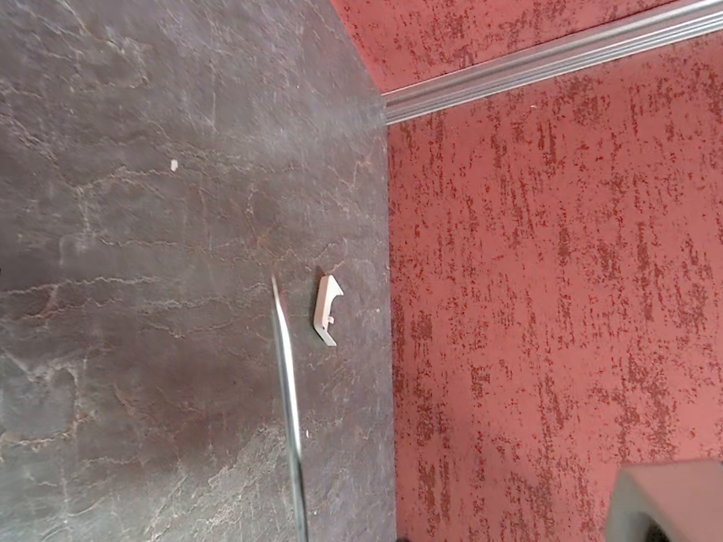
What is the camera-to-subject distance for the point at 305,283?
0.398 meters

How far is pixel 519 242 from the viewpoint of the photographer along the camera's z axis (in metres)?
0.688

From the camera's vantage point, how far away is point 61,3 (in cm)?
18.6

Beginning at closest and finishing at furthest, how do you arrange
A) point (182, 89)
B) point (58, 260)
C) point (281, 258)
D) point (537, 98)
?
point (58, 260)
point (182, 89)
point (281, 258)
point (537, 98)

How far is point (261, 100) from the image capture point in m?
0.354

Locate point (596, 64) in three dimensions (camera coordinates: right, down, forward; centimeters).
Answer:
(30.5, -25.5, 70.5)

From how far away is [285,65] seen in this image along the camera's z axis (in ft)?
1.310

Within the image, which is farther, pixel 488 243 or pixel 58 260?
pixel 488 243

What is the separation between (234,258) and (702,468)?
24.8cm

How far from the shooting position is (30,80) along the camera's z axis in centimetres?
16.7

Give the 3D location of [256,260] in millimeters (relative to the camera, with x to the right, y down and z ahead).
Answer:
(-78, -7, 321)

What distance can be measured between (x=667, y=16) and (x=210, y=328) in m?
0.688

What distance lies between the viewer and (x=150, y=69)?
235 millimetres

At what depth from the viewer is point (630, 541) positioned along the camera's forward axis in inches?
4.43

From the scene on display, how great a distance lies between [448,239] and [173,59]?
52.5cm

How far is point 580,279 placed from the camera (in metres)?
0.654

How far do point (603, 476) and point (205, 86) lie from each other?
0.610 metres

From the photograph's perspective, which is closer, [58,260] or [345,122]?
[58,260]

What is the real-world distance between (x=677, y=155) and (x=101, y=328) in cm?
69.7

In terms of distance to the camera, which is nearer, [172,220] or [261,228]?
[172,220]

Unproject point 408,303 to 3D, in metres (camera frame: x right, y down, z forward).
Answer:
(0.066, 0.049, 0.718)

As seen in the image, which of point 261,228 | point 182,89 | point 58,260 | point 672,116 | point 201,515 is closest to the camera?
point 58,260

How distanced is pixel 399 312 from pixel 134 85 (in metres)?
0.548
